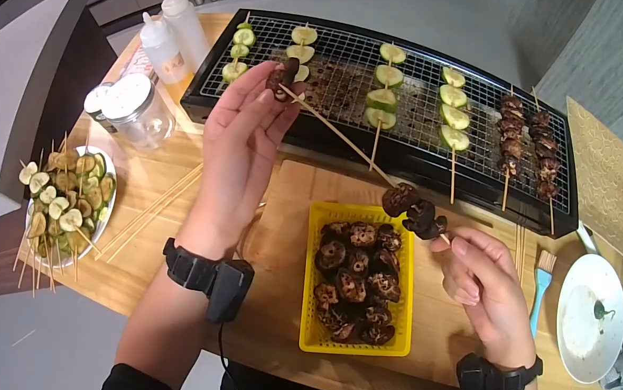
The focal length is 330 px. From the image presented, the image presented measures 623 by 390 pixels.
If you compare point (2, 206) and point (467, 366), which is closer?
point (467, 366)

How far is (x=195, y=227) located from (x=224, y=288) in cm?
6.8

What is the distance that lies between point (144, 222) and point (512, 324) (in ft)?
1.586

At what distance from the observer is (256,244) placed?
399 millimetres

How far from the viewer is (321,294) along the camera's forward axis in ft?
1.138

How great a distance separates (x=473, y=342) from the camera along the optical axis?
0.355 meters

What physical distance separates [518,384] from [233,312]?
1.116ft

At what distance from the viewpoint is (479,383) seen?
0.290 meters

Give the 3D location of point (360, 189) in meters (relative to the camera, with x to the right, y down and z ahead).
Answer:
(0.064, -0.008, 0.428)

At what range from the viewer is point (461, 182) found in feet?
1.418

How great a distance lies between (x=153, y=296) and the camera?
1.015 feet

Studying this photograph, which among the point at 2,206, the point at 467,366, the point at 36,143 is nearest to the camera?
the point at 467,366

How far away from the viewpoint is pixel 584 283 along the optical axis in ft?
1.258

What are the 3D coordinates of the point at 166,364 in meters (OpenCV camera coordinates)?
(-0.164, 0.187, 0.305)

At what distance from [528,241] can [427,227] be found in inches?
10.69

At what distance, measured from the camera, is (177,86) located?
47.7 cm

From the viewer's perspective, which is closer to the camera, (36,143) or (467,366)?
(467,366)

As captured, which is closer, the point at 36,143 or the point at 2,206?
the point at 2,206

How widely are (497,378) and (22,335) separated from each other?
5.507ft

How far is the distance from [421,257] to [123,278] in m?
0.412

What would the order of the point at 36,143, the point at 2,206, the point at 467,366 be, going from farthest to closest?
the point at 36,143 → the point at 2,206 → the point at 467,366

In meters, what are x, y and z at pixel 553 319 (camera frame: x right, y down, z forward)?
(0.386, 0.169, 0.377)

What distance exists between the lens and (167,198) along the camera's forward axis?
44.1 centimetres
